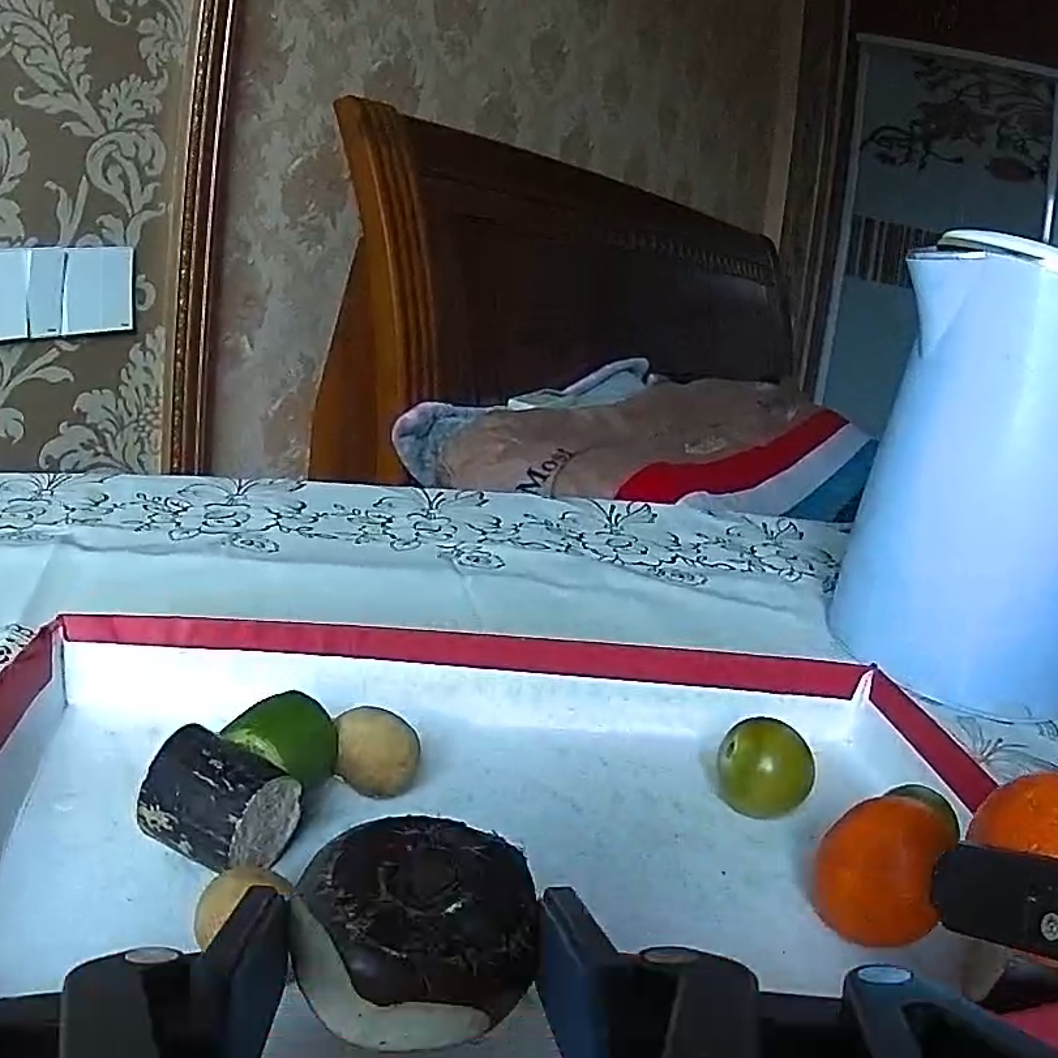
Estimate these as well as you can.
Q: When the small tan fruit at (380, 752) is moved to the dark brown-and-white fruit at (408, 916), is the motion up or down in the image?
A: down
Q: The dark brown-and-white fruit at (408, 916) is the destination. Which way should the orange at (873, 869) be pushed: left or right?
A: left
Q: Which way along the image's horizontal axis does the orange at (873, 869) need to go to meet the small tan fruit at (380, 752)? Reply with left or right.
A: left
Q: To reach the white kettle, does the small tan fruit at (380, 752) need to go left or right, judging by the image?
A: right
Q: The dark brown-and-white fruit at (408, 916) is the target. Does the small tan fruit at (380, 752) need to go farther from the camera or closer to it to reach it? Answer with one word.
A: closer
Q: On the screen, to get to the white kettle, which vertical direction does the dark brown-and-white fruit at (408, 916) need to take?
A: up
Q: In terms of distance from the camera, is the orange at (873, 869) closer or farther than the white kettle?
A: closer
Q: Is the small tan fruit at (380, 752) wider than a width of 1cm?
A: yes
